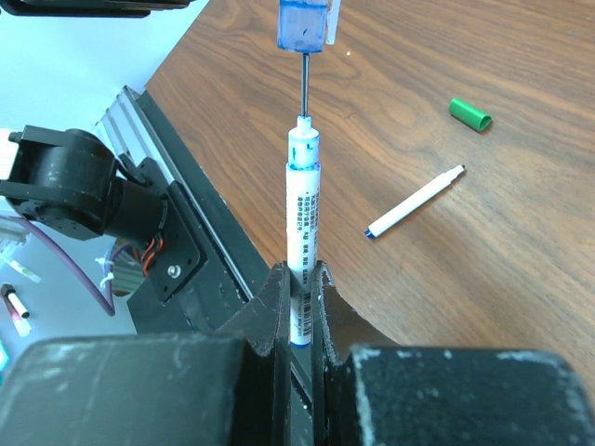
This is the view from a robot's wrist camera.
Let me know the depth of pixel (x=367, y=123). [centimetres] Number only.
31.7
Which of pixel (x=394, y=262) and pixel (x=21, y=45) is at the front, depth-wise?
pixel (x=394, y=262)
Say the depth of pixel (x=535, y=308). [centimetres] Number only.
21.3
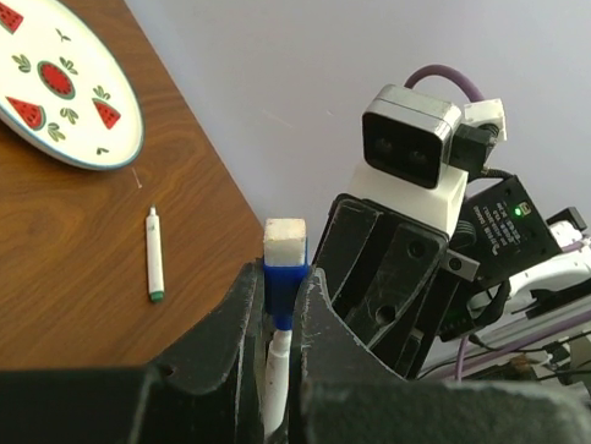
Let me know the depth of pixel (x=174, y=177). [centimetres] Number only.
57.8
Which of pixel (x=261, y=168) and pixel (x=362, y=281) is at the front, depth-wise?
pixel (x=362, y=281)
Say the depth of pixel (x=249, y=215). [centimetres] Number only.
72.1
